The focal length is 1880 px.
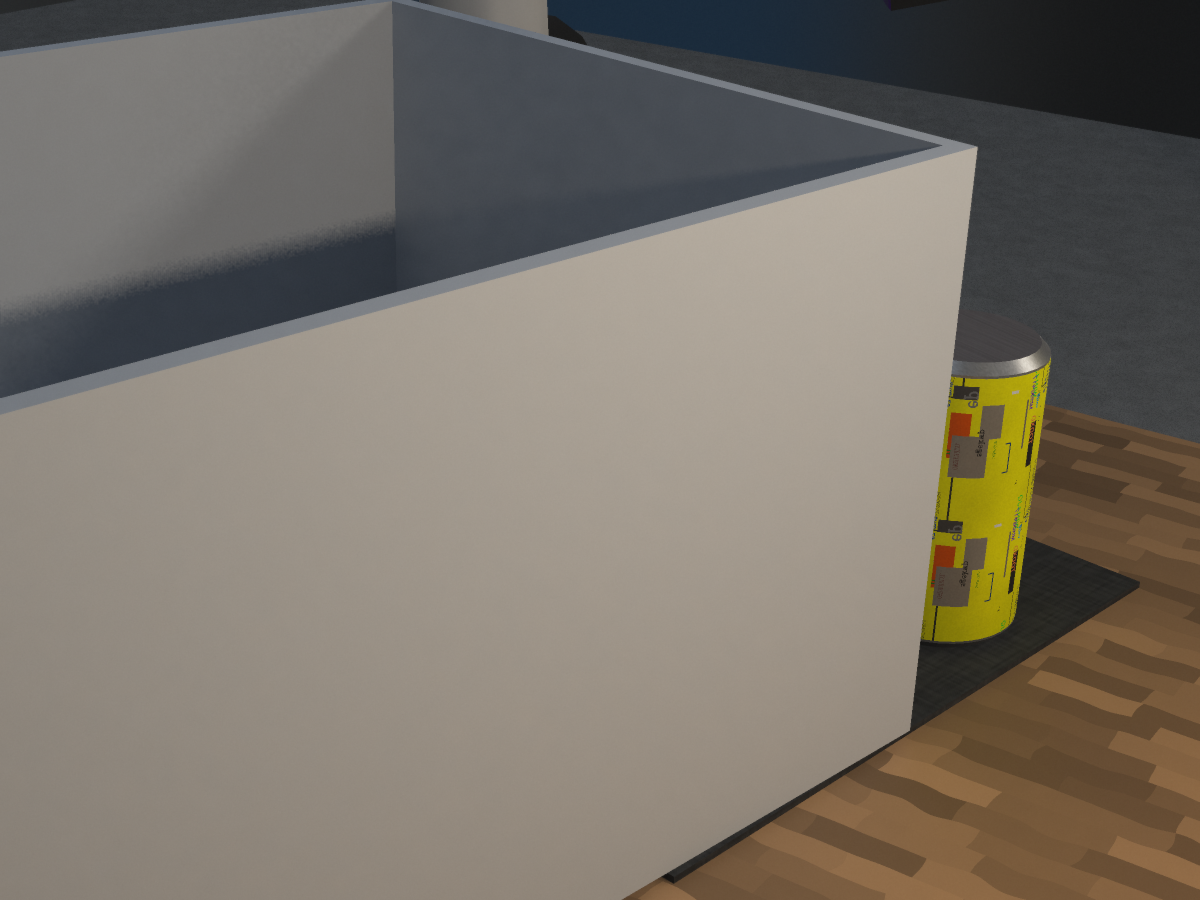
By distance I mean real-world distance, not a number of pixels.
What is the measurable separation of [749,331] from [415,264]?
304 millimetres

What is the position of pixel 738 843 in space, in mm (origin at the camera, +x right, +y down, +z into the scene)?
(46, 132, 629)

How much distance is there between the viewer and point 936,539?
723 mm

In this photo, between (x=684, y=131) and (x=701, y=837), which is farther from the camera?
(x=684, y=131)

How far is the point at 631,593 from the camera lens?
549 millimetres

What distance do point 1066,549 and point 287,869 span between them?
1.499 feet

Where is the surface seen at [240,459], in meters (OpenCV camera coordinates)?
(-0.083, 0.002, 0.431)

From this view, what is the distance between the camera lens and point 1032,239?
4.168m

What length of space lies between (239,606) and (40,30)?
5756 millimetres

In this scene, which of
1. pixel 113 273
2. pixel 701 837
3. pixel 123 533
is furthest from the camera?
pixel 113 273

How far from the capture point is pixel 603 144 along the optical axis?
2.342 feet

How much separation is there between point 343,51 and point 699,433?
1.016 feet

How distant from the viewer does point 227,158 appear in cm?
75.2

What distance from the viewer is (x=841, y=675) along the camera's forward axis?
0.645 meters

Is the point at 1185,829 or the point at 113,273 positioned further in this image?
the point at 113,273

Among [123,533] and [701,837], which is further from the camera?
[701,837]

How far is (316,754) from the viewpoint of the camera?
479mm

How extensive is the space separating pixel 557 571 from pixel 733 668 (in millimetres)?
100

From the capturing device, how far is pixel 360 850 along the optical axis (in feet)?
1.648

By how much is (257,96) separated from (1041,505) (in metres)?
0.401

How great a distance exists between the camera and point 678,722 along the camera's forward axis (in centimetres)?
58.6

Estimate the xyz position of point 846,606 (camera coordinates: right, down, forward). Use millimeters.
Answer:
(83, 53, 633)

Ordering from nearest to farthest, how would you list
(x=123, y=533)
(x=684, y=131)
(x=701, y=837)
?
(x=123, y=533)
(x=701, y=837)
(x=684, y=131)
